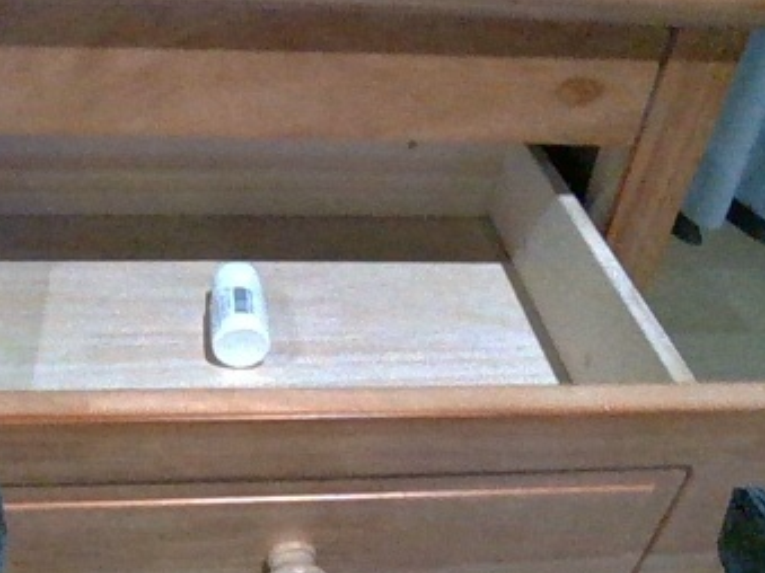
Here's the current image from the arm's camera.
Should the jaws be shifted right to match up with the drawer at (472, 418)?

Yes

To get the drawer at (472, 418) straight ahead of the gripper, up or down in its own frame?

Down

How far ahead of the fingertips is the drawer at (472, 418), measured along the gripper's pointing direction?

16.4 cm

